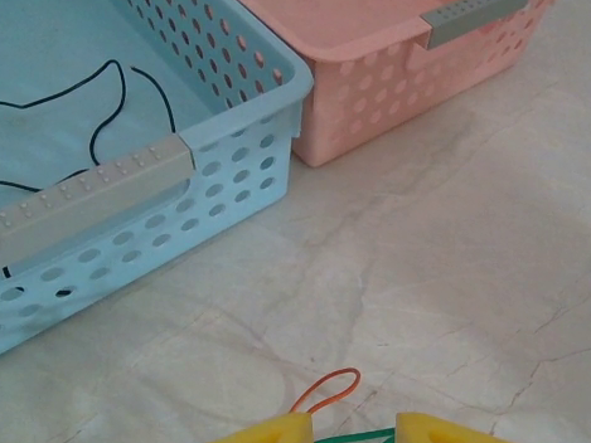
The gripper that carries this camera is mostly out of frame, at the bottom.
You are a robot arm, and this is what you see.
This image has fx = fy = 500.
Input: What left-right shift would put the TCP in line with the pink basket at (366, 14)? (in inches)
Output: Right by 0.5 in.
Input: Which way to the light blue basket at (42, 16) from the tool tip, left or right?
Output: Left.
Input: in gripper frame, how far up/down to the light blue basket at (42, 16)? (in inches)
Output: Up by 2.8 in.
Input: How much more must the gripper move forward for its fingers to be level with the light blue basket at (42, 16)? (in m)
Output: About 0.301 m.
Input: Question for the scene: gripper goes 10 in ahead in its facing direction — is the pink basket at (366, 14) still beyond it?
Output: Yes.
